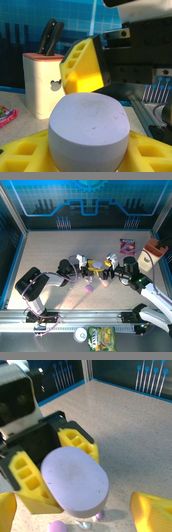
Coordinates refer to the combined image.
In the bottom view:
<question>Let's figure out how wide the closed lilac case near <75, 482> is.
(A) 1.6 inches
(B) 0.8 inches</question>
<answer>A</answer>
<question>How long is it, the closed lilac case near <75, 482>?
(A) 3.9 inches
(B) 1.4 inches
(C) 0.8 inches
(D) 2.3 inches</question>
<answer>D</answer>
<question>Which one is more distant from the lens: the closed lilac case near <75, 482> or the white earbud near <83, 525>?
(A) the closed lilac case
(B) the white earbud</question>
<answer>B</answer>
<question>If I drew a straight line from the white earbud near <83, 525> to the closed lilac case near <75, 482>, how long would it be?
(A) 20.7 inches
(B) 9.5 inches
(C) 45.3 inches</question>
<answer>B</answer>
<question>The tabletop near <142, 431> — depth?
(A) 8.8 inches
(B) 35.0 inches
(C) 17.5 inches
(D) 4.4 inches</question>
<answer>C</answer>
